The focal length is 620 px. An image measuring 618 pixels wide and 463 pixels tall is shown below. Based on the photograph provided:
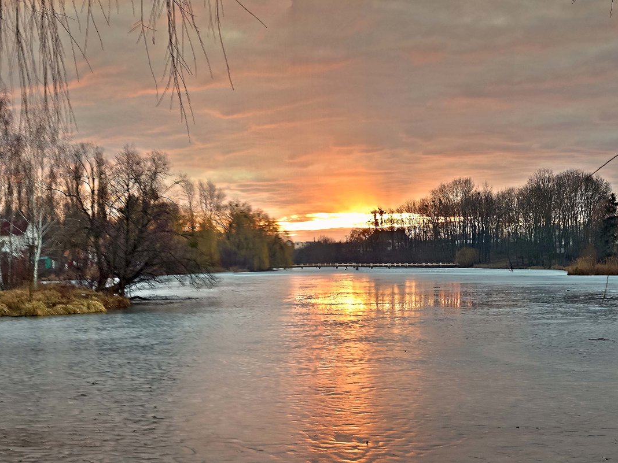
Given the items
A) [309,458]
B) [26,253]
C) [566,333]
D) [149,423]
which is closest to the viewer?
[309,458]

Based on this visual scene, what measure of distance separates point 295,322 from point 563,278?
133 feet

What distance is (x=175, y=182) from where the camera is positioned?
1184 inches

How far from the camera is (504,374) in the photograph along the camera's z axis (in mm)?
10167

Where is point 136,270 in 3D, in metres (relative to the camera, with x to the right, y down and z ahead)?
(-8.59, 1.94, 31.01)

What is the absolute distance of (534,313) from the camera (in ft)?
70.0

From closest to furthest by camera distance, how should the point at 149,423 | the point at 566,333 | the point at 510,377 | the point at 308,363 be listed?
the point at 149,423 < the point at 510,377 < the point at 308,363 < the point at 566,333

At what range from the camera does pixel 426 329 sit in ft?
56.6

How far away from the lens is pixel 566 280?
48269 millimetres

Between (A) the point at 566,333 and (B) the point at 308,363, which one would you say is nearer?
(B) the point at 308,363

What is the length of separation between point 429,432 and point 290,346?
751 centimetres

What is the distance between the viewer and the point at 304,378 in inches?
403

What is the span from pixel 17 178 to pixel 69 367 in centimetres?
1254

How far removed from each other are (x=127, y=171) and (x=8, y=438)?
2406cm

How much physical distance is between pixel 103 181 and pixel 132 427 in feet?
79.8

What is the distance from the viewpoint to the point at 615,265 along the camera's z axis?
5618 centimetres

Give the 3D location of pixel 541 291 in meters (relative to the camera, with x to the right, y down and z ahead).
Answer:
(12.96, 3.33, 34.70)

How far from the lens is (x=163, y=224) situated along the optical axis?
101ft

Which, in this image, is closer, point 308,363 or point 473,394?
point 473,394

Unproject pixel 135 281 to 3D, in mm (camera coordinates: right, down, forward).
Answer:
(-9028, 2585, 32273)

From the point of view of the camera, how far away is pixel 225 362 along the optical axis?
11936mm

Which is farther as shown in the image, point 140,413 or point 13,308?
point 13,308

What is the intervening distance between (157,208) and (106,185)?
2650 millimetres
